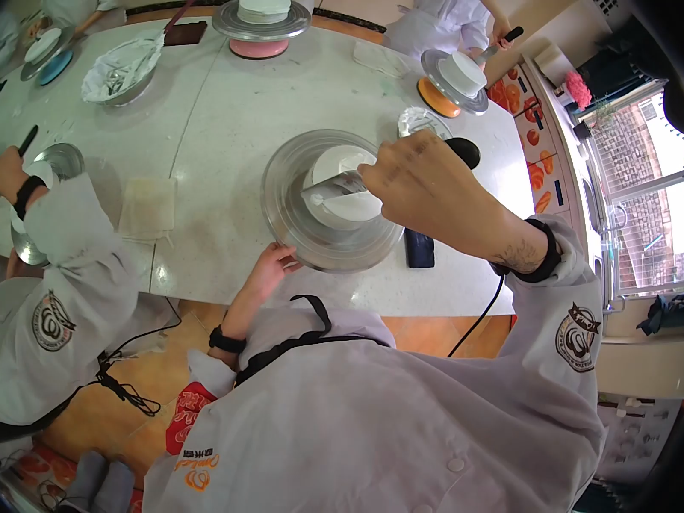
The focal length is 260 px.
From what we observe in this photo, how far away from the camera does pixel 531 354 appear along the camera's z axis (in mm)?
176

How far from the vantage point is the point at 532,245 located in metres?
0.19

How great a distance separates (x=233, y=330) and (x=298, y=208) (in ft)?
0.80

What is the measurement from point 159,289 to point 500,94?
126.78 inches

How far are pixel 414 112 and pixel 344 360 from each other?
0.71 metres

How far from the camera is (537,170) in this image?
1751 millimetres

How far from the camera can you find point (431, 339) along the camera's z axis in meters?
1.58

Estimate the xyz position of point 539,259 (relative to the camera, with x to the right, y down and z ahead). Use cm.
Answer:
(18.8, 0.3, 19.8)

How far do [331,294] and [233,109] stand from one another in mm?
560

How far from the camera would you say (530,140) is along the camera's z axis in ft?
5.88

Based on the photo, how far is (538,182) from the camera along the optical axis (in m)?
1.74

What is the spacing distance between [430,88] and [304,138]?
662 mm

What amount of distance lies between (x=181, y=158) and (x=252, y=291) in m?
0.42

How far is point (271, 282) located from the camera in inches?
17.44

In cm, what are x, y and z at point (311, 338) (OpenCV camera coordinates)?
(-4.7, 13.0, 40.1)

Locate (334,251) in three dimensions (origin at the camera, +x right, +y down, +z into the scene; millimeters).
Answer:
(-15, -10, 504)

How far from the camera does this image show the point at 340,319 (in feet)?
1.47

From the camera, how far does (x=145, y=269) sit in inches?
18.39
